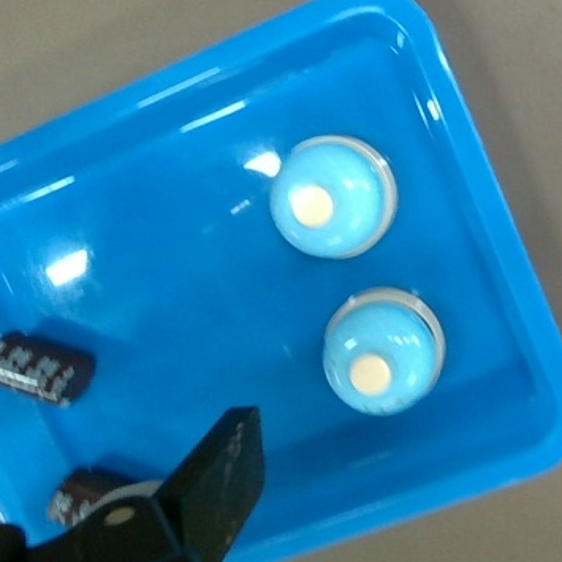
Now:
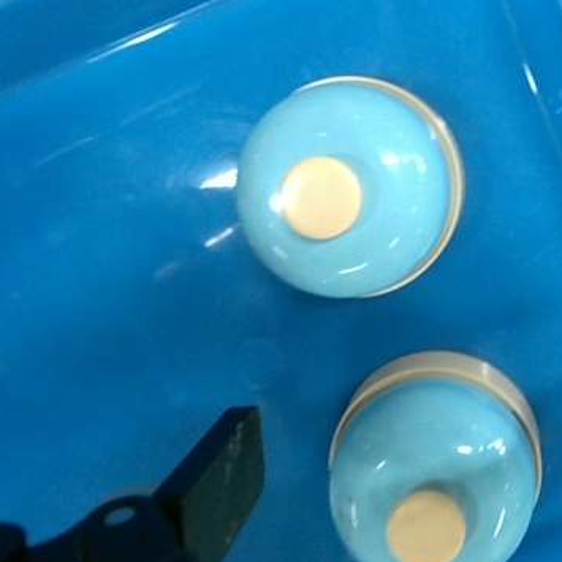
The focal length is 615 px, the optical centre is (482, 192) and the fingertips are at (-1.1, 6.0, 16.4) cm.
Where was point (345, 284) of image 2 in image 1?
[329, 249]
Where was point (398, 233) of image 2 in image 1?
[355, 222]
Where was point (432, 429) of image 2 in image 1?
[375, 325]
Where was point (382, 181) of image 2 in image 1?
[344, 196]
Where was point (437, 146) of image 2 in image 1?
[376, 174]
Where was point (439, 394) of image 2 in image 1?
[380, 310]
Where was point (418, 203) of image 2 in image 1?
[365, 206]
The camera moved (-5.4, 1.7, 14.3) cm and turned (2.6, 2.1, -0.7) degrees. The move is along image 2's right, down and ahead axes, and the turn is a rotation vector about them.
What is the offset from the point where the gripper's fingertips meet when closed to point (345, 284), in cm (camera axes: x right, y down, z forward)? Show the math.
Match in image 1: (329, 249)
Lens distortion: too large to triangulate
Estimated depth ~ 16.0 cm
Right of the camera = (x - centre x) * depth / focal length = (345 - 482) * 16.0 / 615 = -3.6 cm
Down from the camera = (y - centre y) * depth / focal length = (284 - 192) * 16.0 / 615 = 2.4 cm
From the fingertips = (right, down, depth) - fingertips = (-3.6, 2.4, 16.0) - (-1.1, 6.0, 16.4) = (-2.5, -3.6, -0.4) cm
Between the fingers? no
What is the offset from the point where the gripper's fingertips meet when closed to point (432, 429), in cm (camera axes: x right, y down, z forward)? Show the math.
Match in image 1: (375, 325)
Lens distortion: small
Corrected for the turn = (375, 325) rotated by (-2.6, -2.1, 0.7) degrees = (348, 354)
Parallax in x = 348 - 432 = -84 px
Pixels from centre = 348 - 482 = -134 px
Depth = (focal length * move right - pixels from centre * move ahead) / parallax = (615 * (-5.4) - (-134) * 14.3) / (-84) = (-3321 - (-1916.2)) / (-84) = -1404.8 / (-84) = 16.7 cm
Right of the camera = (x - centre x) * depth / focal length = (432 - 482) * 16.7 / 615 = -1.4 cm
Down from the camera = (y - centre y) * depth / focal length = (429 - 192) * 16.7 / 615 = 6.4 cm
From the fingertips = (right, down, depth) - fingertips = (-1.4, 6.4, 16.7) - (-1.1, 6.0, 16.4) = (-0.3, 0.4, 0.3) cm
Between the fingers? yes
